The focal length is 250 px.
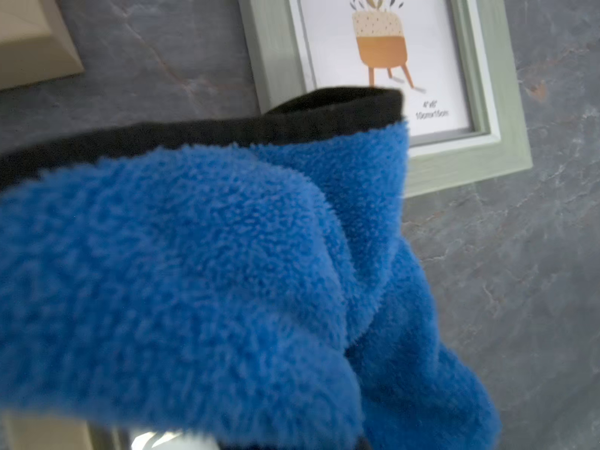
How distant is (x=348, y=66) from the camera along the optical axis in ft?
0.42

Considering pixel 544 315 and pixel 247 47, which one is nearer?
pixel 247 47

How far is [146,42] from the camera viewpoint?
104 millimetres

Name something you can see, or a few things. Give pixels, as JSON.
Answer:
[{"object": "cloth", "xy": [202, 273]}]

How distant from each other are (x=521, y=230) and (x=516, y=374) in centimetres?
8.8

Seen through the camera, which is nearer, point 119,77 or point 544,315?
point 119,77

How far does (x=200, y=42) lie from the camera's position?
0.11 meters

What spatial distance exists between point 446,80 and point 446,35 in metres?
0.03

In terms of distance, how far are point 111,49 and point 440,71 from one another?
0.553 feet

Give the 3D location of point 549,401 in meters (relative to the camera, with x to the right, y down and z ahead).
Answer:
(0.171, 0.114, 0.180)

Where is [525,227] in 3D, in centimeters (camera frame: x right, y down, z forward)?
(15.1, 0.1, 17.4)

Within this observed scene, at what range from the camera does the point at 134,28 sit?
0.10 metres

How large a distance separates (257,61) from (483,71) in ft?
0.47

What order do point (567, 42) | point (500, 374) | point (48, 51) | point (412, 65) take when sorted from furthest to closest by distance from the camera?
point (567, 42) → point (500, 374) → point (412, 65) → point (48, 51)

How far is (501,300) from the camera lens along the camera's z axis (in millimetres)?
167

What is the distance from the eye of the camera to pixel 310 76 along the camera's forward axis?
0.12 metres

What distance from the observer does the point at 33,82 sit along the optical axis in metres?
0.09

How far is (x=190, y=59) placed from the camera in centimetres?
10.9
